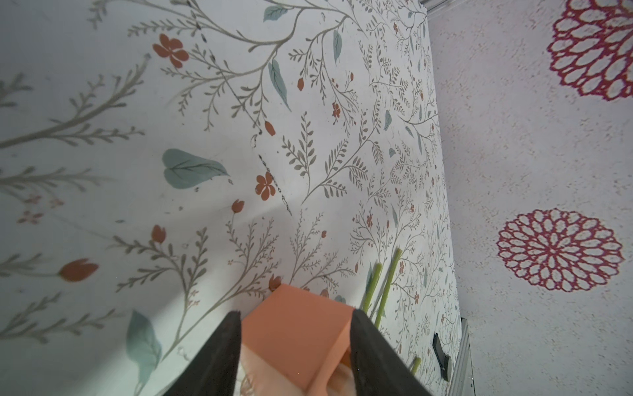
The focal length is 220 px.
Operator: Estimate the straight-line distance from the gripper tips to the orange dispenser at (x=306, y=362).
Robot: The fingertips are 0.5in from the orange dispenser at (x=306, y=362).
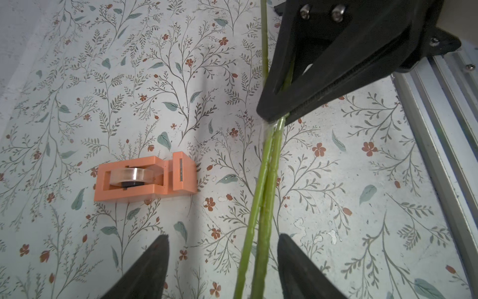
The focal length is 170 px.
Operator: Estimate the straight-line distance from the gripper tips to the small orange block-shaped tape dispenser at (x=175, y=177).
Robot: The fingertips are 4.7in from the small orange block-shaped tape dispenser at (x=175, y=177).
